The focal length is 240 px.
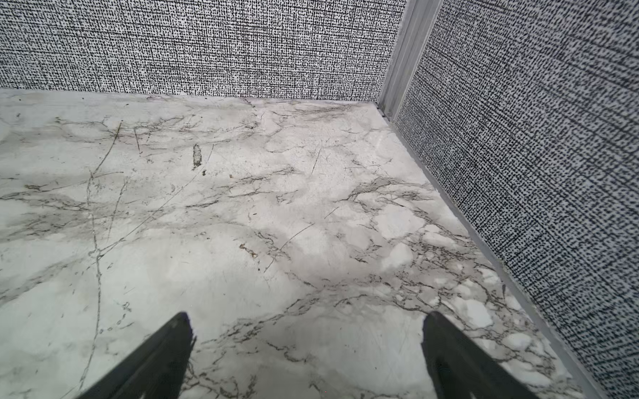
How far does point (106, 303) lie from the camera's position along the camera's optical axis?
0.17m

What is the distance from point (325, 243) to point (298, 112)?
0.23 meters

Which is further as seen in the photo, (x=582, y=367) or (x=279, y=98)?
(x=279, y=98)

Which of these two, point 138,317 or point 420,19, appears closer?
point 138,317

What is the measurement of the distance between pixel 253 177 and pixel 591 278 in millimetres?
339

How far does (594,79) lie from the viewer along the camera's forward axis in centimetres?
22.2

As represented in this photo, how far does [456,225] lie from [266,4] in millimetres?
390

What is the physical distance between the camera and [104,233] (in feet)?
0.65

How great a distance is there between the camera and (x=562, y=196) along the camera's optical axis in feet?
0.82

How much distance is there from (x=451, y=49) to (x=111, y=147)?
472 millimetres

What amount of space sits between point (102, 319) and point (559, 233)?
40.2 cm

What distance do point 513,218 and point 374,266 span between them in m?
0.20

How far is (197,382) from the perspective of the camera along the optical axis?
14.7cm

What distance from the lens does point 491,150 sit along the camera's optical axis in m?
0.31

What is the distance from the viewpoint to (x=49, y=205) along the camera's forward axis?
0.21 metres

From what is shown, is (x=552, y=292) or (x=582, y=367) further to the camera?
(x=552, y=292)

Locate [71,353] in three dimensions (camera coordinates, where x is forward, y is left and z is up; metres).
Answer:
(0.145, 0.154, -0.089)

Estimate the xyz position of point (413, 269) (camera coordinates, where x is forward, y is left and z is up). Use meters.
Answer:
(0.225, -0.085, -0.059)

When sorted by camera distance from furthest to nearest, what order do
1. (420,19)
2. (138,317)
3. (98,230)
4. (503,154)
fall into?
(420,19) → (503,154) → (98,230) → (138,317)

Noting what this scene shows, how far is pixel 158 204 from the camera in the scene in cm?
22.6

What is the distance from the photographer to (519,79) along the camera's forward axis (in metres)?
0.28

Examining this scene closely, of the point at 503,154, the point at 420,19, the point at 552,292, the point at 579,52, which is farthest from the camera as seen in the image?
the point at 420,19

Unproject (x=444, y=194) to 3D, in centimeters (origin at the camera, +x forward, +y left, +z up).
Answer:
(38.2, -19.4, 0.8)
